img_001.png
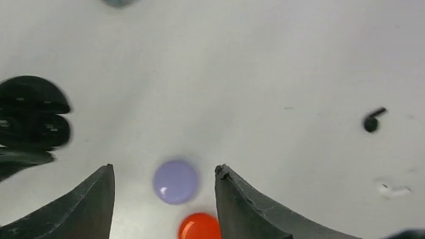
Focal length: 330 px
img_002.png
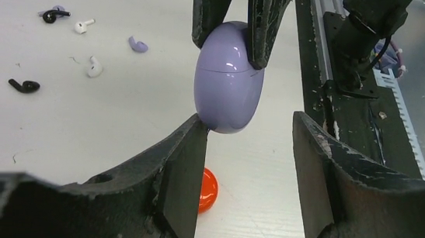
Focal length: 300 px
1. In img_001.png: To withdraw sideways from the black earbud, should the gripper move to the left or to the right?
Left.
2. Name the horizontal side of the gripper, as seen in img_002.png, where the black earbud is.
Left.
